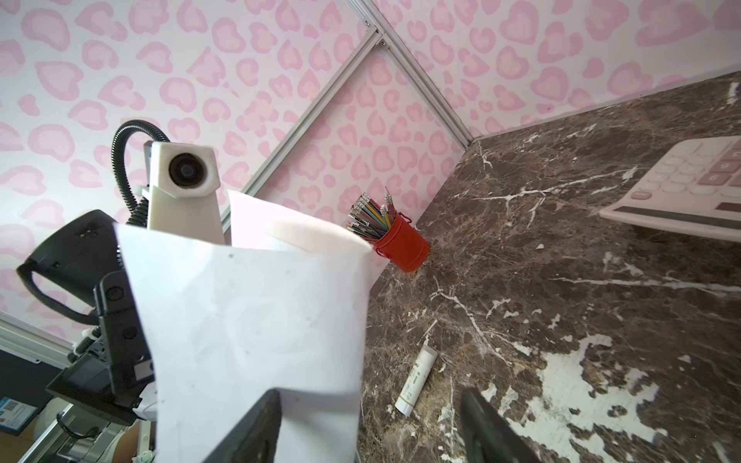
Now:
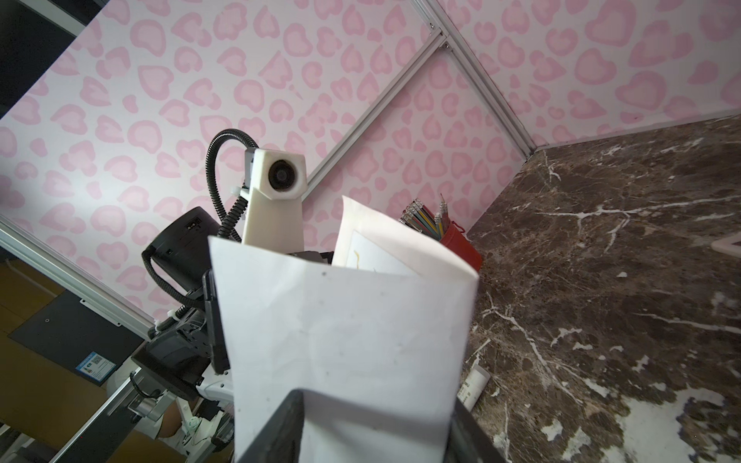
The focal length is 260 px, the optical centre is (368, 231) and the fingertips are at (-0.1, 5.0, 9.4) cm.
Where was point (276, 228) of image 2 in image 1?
[187, 228]
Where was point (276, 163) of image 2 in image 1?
[178, 157]
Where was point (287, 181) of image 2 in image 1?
[194, 177]
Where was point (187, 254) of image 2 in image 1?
[82, 266]
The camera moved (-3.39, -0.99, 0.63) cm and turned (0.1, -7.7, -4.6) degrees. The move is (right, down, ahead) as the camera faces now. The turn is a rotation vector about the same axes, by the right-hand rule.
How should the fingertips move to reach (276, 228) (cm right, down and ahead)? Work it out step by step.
Same point in image 1: (187, 228)
Lens distortion: small
Corrected for the turn = (187, 228) rotated by (-0.1, 7.7, 4.6) degrees = (235, 217)
Shift in x = 235 - 276 = -41 px
Pixels from centre = 235 - 368 = -133 px
Depth = (focal length * move right - pixels from centre * move ahead) / shift = (260 * (-3.39) - (-133) * 0.63) / (-41) = (-881.4 - (-83.79)) / (-41) = -797.61 / (-41) = 19.5 cm
Right of the camera = (x - centre x) * depth / focal length = (276 - 368) * 19.5 / 260 = -6.9 cm
Down from the camera = (y - centre y) * depth / focal length = (228 - 231) * 19.5 / 260 = -0.2 cm
From the fingertips = (right, down, depth) - fingertips = (-6.9, -0.2, 19.5) - (-0.1, 5.0, 9.4) = (-6.8, -5.2, 10.1) cm
Is that point where the fingertips would close? no
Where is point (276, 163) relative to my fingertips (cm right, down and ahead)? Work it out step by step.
Same point in image 1: (178, 157)
Lens distortion: small
Corrected for the turn = (178, 157) rotated by (-0.1, 7.7, 4.6) degrees = (233, 151)
Shift in x = 233 - 276 = -43 px
Pixels from centre = 233 - 368 = -135 px
Depth = (focal length * move right - pixels from centre * move ahead) / shift = (260 * (-3.39) - (-135) * 0.63) / (-43) = (-881.4 - (-85.05)) / (-43) = -796.35 / (-43) = 18.5 cm
Right of the camera: about -6.6 cm
Down from the camera: about -4.5 cm
From the fingertips = (right, down, depth) - fingertips = (-6.6, -4.5, 18.5) - (-0.1, 5.0, 9.4) = (-6.5, -9.5, 9.1) cm
Is that point where the fingertips would close? no
